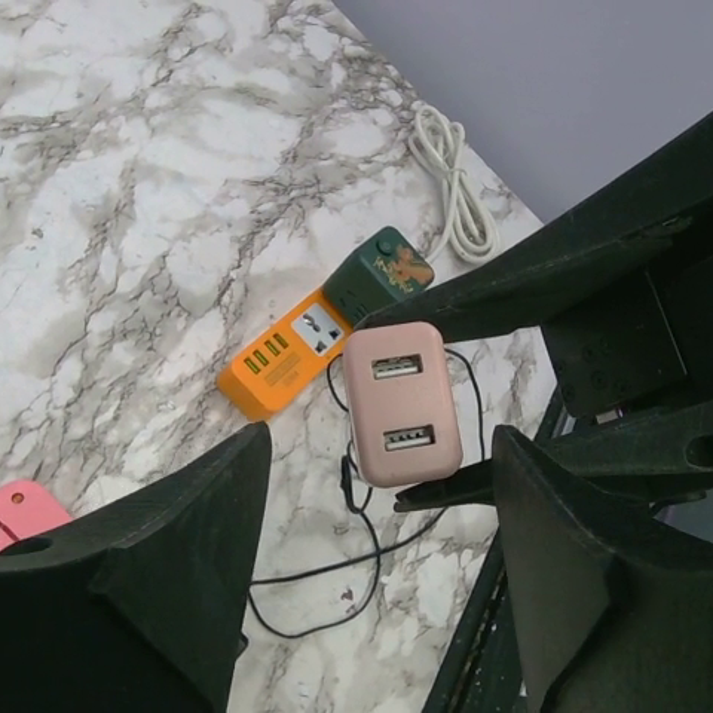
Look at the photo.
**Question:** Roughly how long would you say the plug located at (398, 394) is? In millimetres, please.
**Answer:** 39 mm.

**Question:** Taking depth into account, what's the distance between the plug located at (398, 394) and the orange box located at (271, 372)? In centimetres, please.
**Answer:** 28.5 cm.

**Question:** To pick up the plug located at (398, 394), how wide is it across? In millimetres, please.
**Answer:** 26 mm.

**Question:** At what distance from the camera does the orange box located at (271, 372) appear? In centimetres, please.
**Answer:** 41.4 cm.

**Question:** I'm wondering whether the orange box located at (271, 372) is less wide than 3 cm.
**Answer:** No.

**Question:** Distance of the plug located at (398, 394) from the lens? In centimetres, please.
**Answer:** 14.4 cm.

